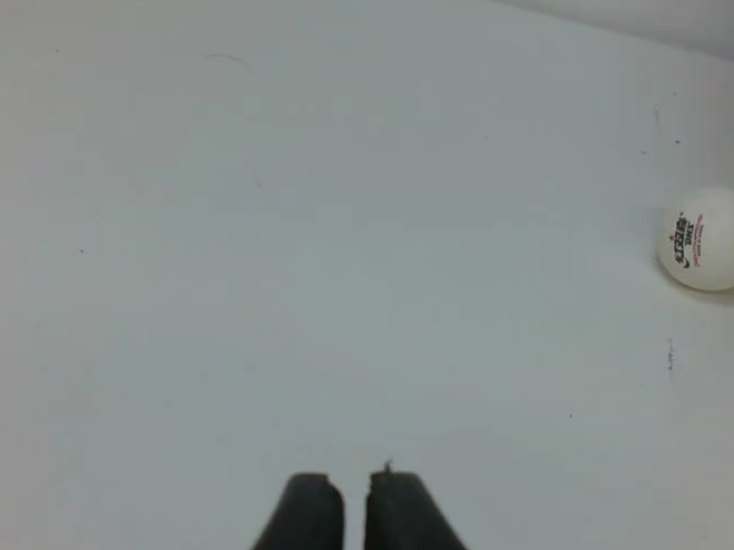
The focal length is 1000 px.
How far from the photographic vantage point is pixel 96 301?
0.32 meters

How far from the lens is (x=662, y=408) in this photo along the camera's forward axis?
34.0cm

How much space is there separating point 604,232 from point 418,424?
143 millimetres

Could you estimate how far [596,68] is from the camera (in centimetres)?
52.1

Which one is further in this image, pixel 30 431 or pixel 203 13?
pixel 203 13

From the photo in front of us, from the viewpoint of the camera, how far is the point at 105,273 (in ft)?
1.10

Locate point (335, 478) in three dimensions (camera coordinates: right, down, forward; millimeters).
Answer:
(-9, 59, 290)

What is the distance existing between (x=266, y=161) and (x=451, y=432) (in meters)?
0.14

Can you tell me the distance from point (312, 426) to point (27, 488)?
0.08 metres

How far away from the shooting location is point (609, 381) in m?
0.34

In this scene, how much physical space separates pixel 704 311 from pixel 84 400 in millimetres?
232

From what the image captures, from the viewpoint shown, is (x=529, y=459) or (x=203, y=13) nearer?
(x=529, y=459)

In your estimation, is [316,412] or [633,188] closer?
[316,412]

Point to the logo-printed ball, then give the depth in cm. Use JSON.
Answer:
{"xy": [713, 237], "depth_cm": 37.4}

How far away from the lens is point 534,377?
13.33 inches

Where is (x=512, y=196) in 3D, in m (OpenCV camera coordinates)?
(0.060, -0.032, 0.418)

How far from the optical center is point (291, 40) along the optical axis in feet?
1.57

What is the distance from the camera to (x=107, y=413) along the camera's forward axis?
11.43 inches
